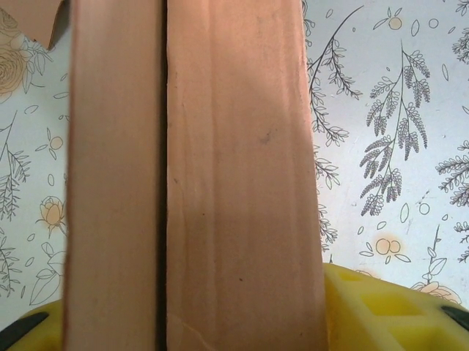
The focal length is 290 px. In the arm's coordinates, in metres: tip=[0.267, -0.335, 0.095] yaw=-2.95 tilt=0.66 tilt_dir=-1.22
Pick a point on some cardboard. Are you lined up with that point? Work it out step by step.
Cardboard: pixel (245, 292)
Where the gripper would land if it went straight down: (242, 280)
Offset right in the picture ≈ 0.004 m
Offset up in the picture ≈ 0.001 m
Picture right, in the arm's axes = (cos(yaw), sin(yaw)) = (cos(-2.95), sin(-2.95)) = (-0.982, -0.190)
Picture up, in the arm's axes = (-sin(yaw), cos(yaw)) = (0.190, -0.982)
Move = offset right × picture right + offset up × picture up = 0.004 × (-0.982, -0.190) + 0.001 × (0.190, -0.982) = (-0.004, -0.002) m
New position = tip + move = (0.267, -0.335) + (-0.004, -0.002) = (0.263, -0.337) m
Length of the move = √((-0.004)² + (-0.002)²) = 0.004 m
Lined up (within 0.02 m)? 0.004 < 0.02, so yes
